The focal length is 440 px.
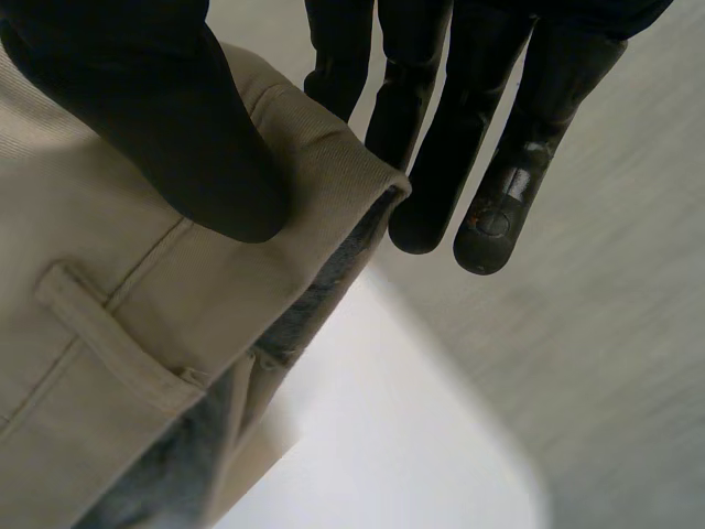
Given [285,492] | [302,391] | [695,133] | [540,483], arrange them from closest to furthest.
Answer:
[285,492] < [302,391] < [695,133] < [540,483]

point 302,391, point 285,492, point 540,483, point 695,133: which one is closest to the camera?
point 285,492

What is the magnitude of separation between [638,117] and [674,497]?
0.51 m

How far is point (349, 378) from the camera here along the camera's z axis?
1.603 feet

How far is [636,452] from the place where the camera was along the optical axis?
23.53 inches

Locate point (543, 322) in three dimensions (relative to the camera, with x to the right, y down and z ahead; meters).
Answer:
(0.277, 0.087, 0.615)

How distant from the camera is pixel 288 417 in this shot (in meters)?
0.38

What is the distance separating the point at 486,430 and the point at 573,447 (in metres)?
0.12

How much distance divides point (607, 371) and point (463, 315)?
20.7cm

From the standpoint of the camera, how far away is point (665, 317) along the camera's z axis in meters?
0.56

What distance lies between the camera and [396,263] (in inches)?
26.80

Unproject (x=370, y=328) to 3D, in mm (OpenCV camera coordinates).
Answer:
(31, 96, 614)

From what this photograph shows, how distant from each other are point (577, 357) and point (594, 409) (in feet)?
0.26

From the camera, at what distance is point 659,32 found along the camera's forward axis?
51.3 cm

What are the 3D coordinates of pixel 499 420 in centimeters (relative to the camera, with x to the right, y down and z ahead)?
(23.1, 24.4, 66.1)

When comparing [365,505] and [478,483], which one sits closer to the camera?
[365,505]

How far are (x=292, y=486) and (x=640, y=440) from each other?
1.712 feet

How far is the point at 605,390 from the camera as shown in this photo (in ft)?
1.97

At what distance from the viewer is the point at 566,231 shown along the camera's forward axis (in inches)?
23.03

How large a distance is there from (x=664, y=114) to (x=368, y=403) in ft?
1.64

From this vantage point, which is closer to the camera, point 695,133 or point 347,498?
point 347,498

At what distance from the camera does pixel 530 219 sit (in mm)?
599

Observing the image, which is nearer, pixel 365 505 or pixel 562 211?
pixel 365 505
